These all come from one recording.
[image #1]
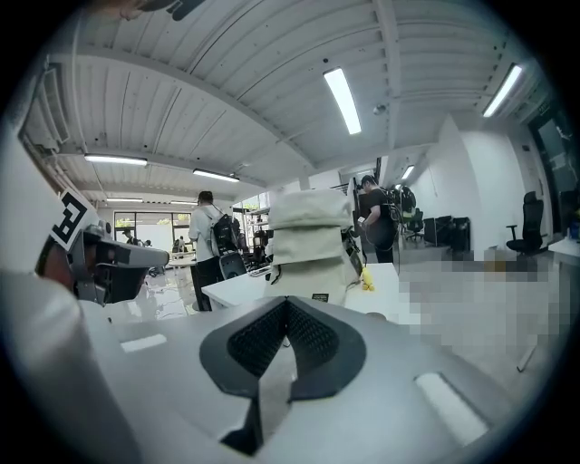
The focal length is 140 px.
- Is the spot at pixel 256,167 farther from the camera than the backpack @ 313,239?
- Yes
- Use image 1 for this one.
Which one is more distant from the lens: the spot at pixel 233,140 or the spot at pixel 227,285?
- The spot at pixel 233,140
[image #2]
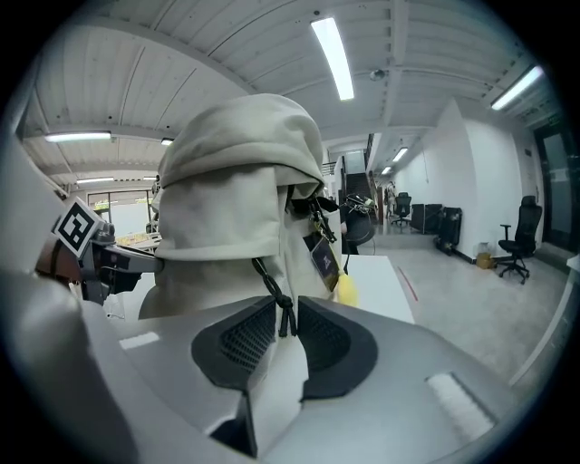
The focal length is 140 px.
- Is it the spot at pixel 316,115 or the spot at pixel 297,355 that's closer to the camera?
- The spot at pixel 297,355
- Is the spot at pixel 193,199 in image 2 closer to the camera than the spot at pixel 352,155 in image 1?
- Yes
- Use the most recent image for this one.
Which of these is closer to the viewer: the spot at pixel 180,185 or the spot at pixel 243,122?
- The spot at pixel 243,122
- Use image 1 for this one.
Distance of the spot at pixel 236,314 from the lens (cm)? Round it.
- 7 centimetres
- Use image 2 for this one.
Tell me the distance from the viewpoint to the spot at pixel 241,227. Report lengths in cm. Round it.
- 13 centimetres
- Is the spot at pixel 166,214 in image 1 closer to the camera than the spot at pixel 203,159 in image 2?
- No
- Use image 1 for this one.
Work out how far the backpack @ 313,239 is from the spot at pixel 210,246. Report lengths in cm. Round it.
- 144 centimetres
